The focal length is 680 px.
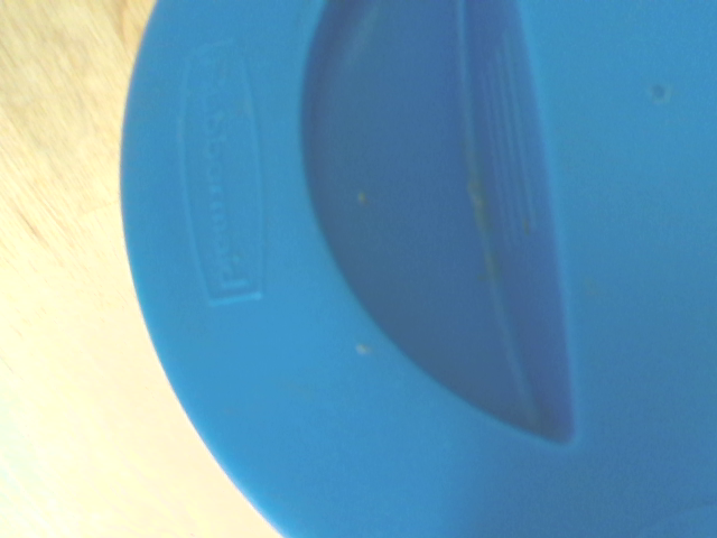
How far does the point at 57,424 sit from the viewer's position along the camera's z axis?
37.4 centimetres

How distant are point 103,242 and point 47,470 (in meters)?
0.17

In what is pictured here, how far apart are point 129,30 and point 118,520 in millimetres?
315

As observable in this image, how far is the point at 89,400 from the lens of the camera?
367 mm

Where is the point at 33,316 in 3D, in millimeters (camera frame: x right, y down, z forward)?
(-156, 26, 327)

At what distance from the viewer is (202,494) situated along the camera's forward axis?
0.44 meters

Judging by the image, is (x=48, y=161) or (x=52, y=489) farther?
(x=52, y=489)

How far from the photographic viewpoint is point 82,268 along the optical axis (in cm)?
31.5

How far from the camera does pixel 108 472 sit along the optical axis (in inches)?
15.96

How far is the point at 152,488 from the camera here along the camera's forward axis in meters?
0.42

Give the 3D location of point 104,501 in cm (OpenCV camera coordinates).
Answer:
(-15.7, 14.7, 42.1)

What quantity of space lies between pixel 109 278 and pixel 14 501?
0.18 metres

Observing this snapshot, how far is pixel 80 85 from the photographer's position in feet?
0.87

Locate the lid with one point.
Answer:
(370, 270)

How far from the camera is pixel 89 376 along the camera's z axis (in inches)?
14.03

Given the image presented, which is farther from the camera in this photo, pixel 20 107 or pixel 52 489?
pixel 52 489

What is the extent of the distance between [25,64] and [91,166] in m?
0.05

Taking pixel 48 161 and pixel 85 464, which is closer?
pixel 48 161
